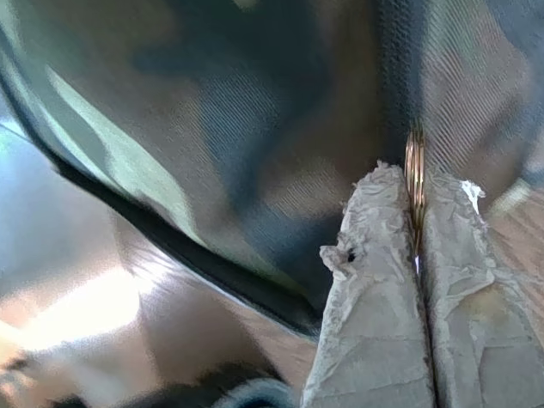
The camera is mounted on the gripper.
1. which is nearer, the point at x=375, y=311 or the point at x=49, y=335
point at x=375, y=311
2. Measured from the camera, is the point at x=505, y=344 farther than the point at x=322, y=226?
No
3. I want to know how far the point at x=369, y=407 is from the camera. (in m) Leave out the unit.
0.074
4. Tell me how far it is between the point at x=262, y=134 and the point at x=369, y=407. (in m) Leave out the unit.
0.127
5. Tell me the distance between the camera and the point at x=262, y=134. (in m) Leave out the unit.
0.189
